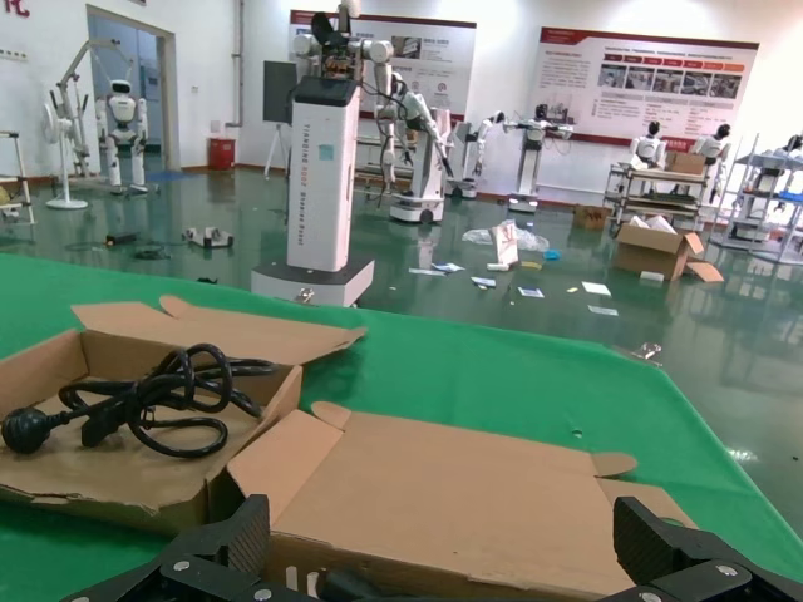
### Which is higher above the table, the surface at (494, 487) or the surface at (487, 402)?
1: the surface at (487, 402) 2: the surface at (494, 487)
2

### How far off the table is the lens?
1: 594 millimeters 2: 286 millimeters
2

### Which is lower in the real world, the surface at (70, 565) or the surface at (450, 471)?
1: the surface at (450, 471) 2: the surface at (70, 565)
2

